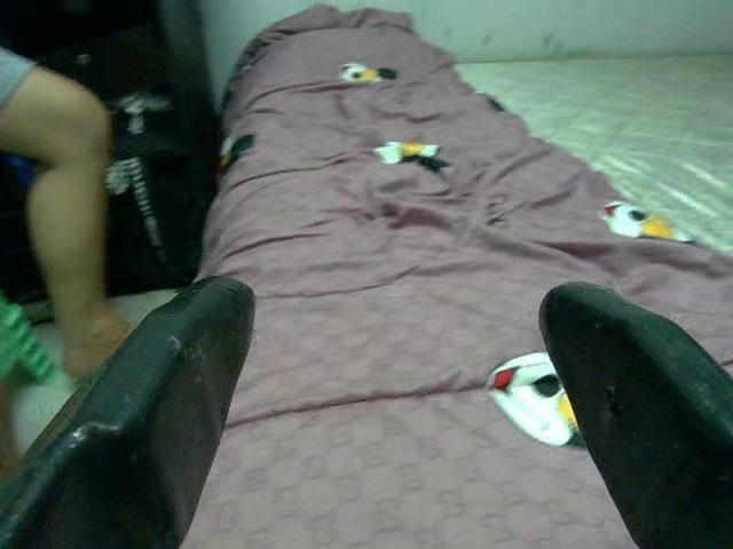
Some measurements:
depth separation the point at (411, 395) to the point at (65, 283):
18.9 inches
